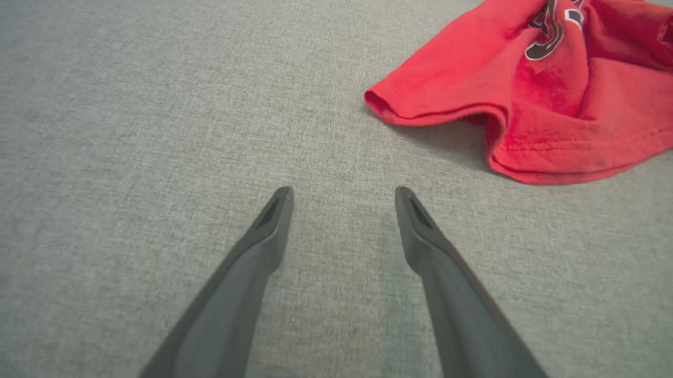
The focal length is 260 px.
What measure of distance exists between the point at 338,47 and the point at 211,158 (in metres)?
0.12

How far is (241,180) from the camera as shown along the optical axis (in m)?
0.11

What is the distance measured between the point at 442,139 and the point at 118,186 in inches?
6.15

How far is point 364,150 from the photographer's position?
129 millimetres

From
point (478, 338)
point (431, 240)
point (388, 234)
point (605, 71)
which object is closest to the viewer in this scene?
point (478, 338)

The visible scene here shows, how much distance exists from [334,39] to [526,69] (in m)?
0.15

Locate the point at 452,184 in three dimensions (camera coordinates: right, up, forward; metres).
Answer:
(0.058, -0.002, 0.126)

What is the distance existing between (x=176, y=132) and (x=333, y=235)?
88mm

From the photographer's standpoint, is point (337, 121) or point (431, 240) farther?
point (337, 121)

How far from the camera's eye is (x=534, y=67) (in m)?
0.19

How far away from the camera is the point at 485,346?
0.05 m

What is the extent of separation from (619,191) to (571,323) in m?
0.09

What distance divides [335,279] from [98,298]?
0.275 feet

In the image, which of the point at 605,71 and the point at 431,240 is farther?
the point at 605,71

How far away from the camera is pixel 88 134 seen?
0.11 metres

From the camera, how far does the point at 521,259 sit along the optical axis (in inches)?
4.42

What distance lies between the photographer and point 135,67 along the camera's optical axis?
138 mm

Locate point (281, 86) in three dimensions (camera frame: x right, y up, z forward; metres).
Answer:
(-0.031, 0.054, 0.145)

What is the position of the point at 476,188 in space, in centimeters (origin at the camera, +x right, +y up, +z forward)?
(7.1, -0.4, 12.7)

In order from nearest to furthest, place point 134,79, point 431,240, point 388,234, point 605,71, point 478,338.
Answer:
point 478,338, point 431,240, point 388,234, point 134,79, point 605,71

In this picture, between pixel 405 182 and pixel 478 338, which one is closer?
pixel 478 338

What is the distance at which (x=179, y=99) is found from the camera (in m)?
0.13

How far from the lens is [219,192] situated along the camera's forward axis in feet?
0.35
